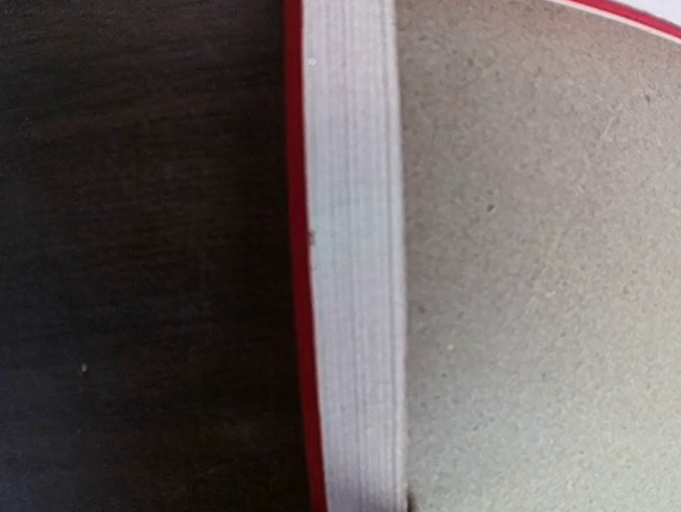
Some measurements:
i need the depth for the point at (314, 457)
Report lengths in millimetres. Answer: Looks like 84 mm.
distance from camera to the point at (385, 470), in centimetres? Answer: Roughly 8.0 cm.
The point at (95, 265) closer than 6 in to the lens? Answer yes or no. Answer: Yes.
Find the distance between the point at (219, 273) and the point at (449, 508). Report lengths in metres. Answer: Estimated: 0.074 m.
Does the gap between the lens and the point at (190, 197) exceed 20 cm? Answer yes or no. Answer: No.
